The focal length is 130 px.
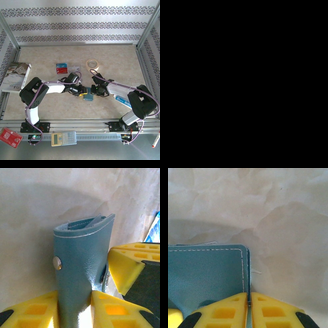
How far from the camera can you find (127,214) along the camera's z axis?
16.1 cm

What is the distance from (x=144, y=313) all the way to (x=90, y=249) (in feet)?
0.130

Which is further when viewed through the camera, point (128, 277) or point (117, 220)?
point (117, 220)

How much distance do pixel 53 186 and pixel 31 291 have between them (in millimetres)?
66

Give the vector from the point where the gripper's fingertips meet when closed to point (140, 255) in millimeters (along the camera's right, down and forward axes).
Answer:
(53, -29, 17)

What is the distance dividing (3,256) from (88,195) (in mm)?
69

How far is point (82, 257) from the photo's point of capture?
0.066 meters

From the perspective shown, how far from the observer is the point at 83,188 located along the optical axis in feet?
0.293

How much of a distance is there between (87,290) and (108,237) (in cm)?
3.9

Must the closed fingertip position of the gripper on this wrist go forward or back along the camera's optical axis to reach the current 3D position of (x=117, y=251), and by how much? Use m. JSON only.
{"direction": "forward", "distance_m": 0.022}

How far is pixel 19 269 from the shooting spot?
0.072 metres

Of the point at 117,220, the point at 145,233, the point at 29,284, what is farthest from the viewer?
the point at 145,233

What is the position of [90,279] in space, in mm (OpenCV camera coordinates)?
(6, 19, 78)

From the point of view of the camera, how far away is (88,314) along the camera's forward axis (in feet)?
0.286

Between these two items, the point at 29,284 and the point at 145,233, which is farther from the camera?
the point at 145,233

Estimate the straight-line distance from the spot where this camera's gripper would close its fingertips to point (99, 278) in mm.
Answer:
21

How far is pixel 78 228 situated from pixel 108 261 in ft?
0.169

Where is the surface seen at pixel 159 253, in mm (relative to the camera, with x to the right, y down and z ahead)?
(65, 5, 109)

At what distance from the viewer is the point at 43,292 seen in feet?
0.308

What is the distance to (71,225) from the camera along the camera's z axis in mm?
86

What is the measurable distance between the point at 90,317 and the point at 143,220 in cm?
18.8

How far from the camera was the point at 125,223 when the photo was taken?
0.165 meters

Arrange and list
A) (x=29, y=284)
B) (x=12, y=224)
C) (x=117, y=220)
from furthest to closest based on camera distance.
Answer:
1. (x=117, y=220)
2. (x=29, y=284)
3. (x=12, y=224)

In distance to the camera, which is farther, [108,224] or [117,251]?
[117,251]

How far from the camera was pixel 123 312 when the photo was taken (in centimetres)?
7.0

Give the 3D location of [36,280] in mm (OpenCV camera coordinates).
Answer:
(-29, 21, 84)

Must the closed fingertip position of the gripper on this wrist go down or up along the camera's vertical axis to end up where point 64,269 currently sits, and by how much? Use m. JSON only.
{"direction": "up", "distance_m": 0.024}
